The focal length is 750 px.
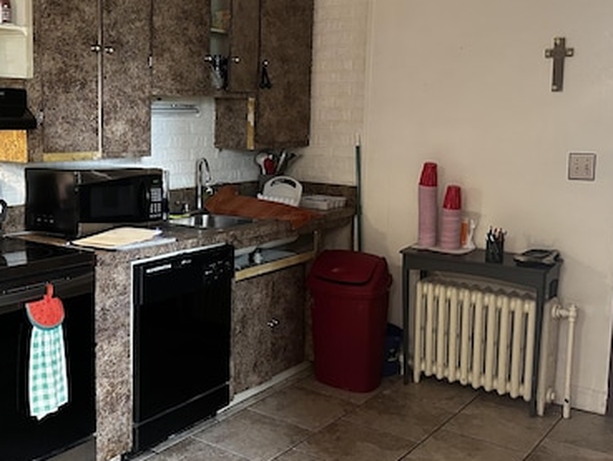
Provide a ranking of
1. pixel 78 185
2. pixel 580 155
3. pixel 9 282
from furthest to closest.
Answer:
pixel 580 155, pixel 78 185, pixel 9 282

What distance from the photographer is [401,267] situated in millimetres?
4542

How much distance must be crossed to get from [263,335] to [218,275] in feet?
1.96

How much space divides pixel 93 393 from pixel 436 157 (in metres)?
2.36

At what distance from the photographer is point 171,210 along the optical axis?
13.2ft

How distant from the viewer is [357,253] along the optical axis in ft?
13.6

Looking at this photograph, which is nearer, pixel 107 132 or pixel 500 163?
pixel 107 132

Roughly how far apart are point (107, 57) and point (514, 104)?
2148mm

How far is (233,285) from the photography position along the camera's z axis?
3639mm

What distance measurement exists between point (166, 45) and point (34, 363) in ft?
5.53

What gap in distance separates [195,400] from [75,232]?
0.97 m

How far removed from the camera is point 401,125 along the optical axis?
173 inches

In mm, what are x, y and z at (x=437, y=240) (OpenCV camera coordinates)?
(727, 53, 4243)

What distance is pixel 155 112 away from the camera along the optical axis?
387 cm

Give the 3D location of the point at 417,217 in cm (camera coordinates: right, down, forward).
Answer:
(64, -8, 439)

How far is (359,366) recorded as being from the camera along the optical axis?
4.07m

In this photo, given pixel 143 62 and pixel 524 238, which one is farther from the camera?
pixel 524 238

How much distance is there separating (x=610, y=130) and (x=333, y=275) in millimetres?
1559

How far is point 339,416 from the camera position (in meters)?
3.78

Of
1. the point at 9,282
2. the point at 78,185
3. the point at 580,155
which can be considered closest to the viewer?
the point at 9,282

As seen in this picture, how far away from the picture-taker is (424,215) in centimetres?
420

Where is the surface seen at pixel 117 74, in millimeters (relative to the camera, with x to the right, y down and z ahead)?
(-850, -702, 3270)

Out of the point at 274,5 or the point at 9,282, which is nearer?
the point at 9,282
